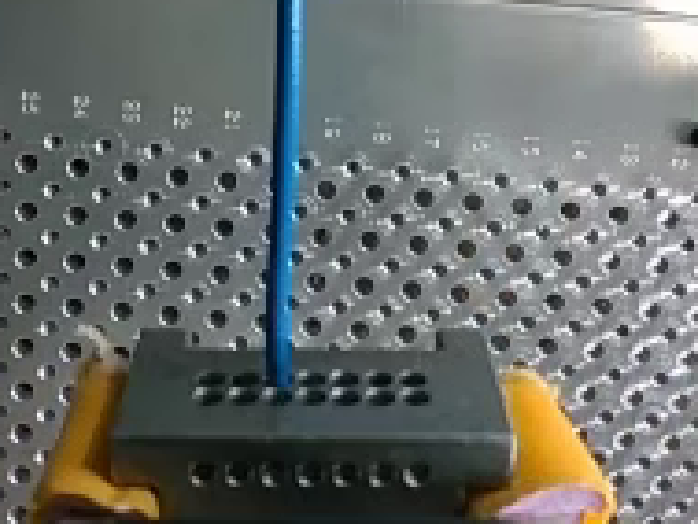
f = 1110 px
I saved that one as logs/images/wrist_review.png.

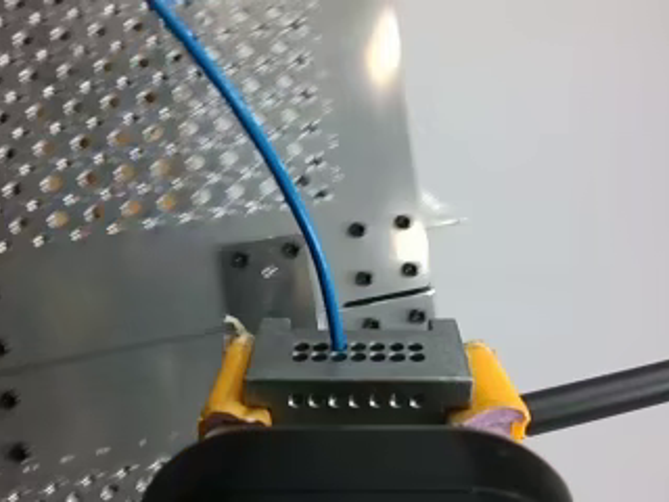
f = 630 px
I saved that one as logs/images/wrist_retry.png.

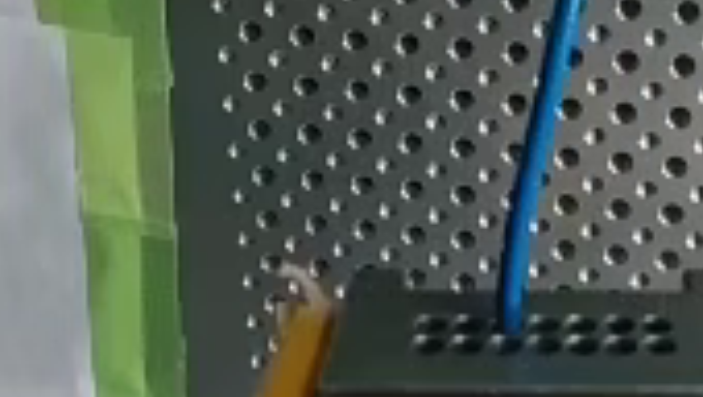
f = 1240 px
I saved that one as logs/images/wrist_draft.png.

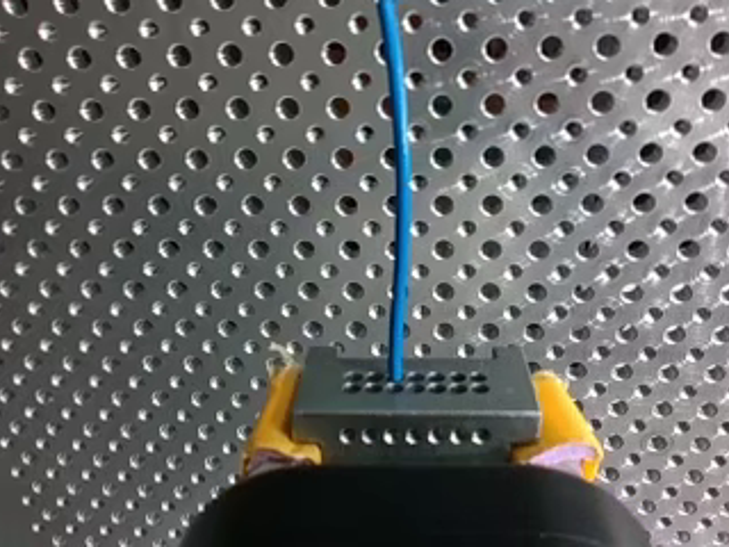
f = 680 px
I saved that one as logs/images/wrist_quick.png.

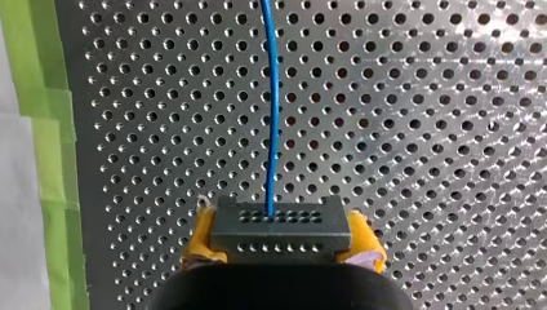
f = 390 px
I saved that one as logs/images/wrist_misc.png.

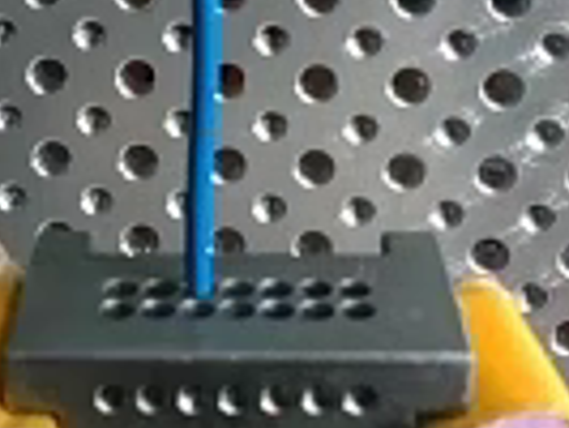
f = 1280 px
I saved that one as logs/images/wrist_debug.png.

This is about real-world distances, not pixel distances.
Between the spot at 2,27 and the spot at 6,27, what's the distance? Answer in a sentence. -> I get 1mm.
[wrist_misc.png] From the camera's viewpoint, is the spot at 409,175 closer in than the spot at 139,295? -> yes
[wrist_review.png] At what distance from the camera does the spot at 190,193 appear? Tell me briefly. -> About 445mm.
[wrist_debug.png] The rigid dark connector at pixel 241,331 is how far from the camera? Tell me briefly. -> Roughly 116mm.
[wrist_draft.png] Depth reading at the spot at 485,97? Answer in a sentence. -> The spot at 485,97 sits about 454mm away.
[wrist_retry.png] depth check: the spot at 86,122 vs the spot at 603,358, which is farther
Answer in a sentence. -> The spot at 603,358 is farther.
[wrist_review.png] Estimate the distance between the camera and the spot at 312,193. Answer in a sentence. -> It's 449mm away.
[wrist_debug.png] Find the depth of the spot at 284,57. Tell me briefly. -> 279mm from the camera.
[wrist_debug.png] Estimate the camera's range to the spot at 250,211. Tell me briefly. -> Depth: 295mm.
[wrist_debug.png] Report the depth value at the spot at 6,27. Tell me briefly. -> 284mm or so.
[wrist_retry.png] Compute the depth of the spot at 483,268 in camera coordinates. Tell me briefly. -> Roughly 432mm from the viewpoint.
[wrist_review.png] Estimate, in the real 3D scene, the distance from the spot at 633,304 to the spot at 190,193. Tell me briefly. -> 190mm
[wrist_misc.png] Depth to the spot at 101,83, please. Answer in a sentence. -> That's 333mm.
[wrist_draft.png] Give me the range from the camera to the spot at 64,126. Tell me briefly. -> Around 515mm.
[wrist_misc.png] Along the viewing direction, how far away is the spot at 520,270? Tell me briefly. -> Around 343mm.
